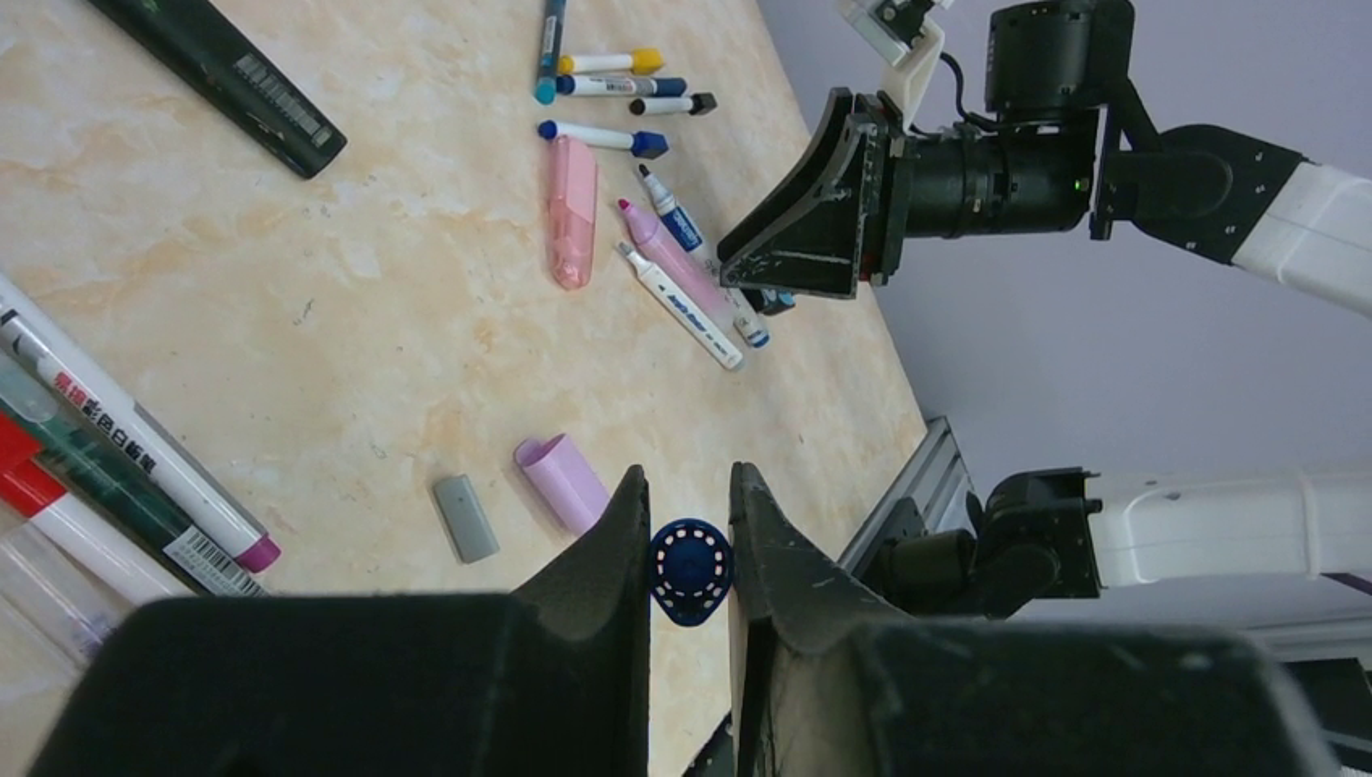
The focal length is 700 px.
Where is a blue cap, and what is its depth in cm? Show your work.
Pixel: (693, 554)
Edges: (690, 518), (690, 625)
Size in pixels = 625 - 518 = 107 px
Physical size ≈ 1.8 cm
Distance = focal length · physical size / size in pixels = 700 · 1.8 / 107 = 11.8 cm
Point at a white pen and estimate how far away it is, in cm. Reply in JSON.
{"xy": [659, 284], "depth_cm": 39.1}
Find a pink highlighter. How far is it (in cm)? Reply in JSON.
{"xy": [573, 161], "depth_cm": 35.1}
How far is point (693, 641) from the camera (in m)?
0.34
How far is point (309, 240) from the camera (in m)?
0.24
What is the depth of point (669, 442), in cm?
36.8
